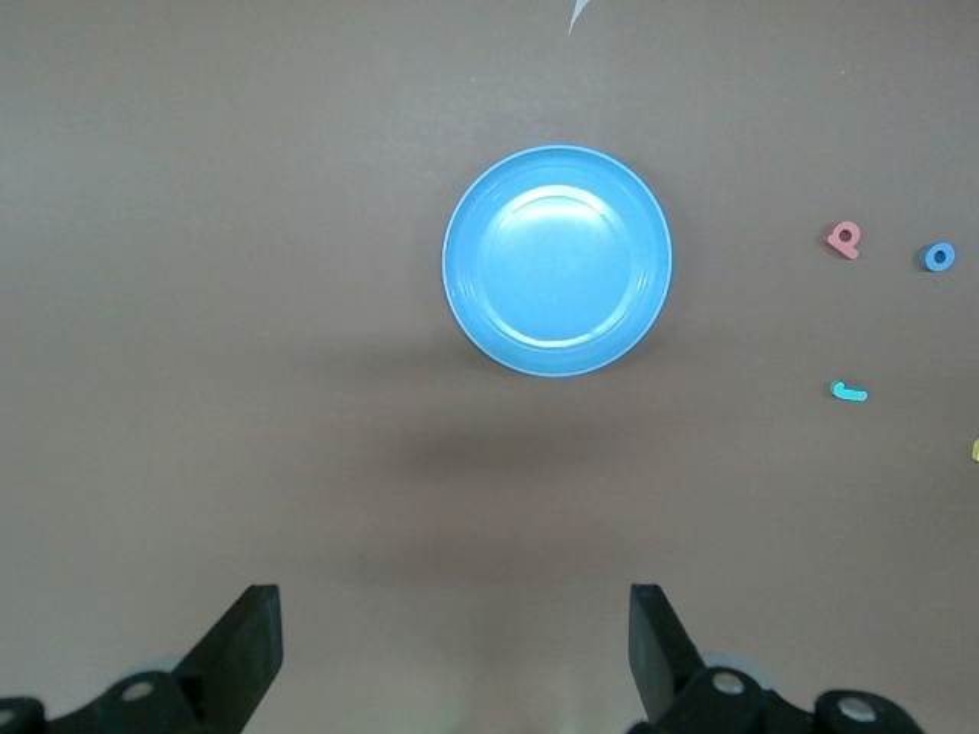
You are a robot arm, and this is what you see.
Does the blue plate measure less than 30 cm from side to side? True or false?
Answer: true
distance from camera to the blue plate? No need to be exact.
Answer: 53 cm
